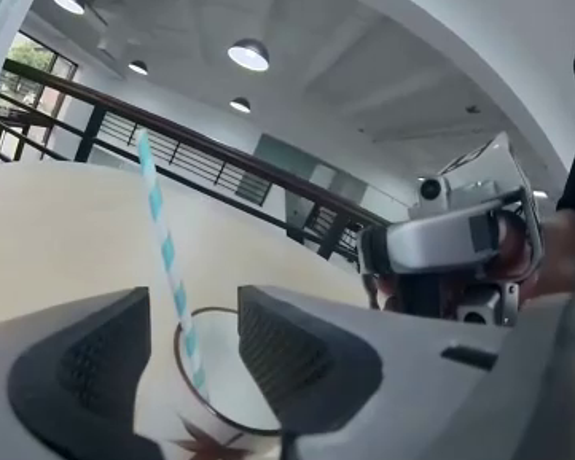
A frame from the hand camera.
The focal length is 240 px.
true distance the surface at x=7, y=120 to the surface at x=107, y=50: 286 centimetres
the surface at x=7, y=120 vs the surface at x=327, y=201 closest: the surface at x=327, y=201
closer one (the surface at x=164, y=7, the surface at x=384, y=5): the surface at x=384, y=5
